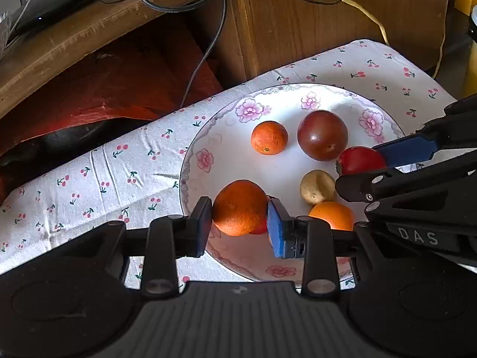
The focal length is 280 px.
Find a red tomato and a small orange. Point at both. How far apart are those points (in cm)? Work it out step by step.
Red tomato: pixel (356, 159), depth ≈ 16.9 cm
Small orange: pixel (269, 137), depth ≈ 22.2 cm
Difference across the image ≈ 5.4 cm
Depth difference = 22.2 - 16.9 = 5.3 cm
Distance = sqrt(difference across the image^2 + depth difference^2) = sqrt(5.4^2 + 5.3^2) = 7.6 cm
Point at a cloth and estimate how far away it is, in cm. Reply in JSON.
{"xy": [127, 179], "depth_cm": 24.9}
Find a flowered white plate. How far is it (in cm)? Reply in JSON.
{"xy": [222, 156], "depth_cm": 23.9}
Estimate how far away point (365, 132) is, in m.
0.22
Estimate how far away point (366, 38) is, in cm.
33.6
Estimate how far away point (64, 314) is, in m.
0.04
